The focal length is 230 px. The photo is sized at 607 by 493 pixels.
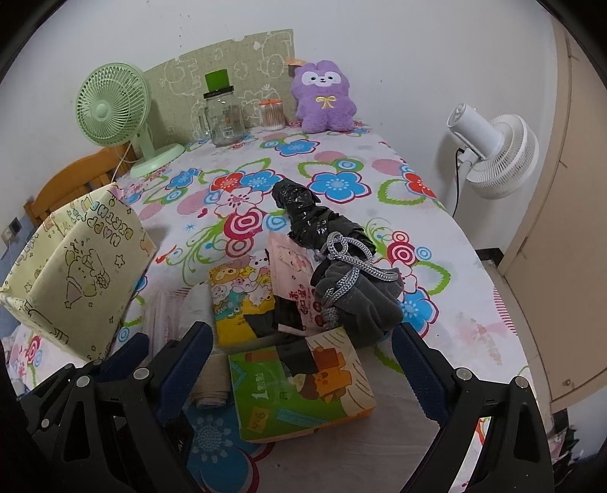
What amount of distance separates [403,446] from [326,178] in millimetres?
301

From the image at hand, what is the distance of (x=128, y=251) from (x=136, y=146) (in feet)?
2.101

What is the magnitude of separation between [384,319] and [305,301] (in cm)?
5.1

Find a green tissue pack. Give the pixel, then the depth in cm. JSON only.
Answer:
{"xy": [300, 394], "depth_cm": 10.4}

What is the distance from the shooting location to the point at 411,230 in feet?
0.703

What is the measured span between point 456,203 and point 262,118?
603 mm

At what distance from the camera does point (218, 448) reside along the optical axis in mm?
100

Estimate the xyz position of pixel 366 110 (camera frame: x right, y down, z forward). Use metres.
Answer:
(0.183, -0.421, 0.543)

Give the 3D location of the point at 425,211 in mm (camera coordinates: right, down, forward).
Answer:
(139, -54, 233)

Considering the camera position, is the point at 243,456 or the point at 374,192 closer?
the point at 243,456

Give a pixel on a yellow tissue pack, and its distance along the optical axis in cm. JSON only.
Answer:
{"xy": [239, 300], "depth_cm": 15.0}

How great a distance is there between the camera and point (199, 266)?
21.1 cm

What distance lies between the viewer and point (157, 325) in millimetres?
161

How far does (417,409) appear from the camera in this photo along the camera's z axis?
0.107m

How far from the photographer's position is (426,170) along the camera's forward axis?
0.672 meters

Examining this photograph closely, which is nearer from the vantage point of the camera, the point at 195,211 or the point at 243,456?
the point at 243,456

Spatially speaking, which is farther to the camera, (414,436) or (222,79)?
(222,79)

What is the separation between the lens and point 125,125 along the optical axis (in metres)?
0.337

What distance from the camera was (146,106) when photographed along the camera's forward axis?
1.116 ft
